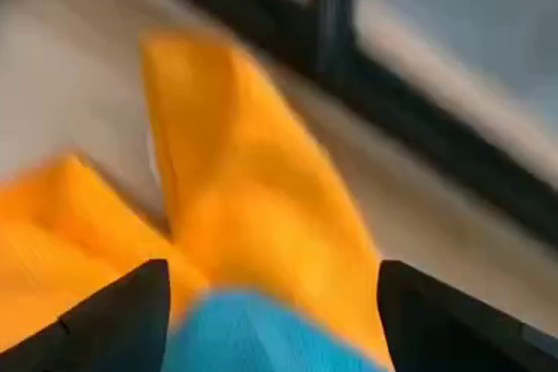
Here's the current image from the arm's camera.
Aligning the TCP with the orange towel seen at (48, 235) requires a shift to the left.
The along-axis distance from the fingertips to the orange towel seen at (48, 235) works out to 2.3 inches.
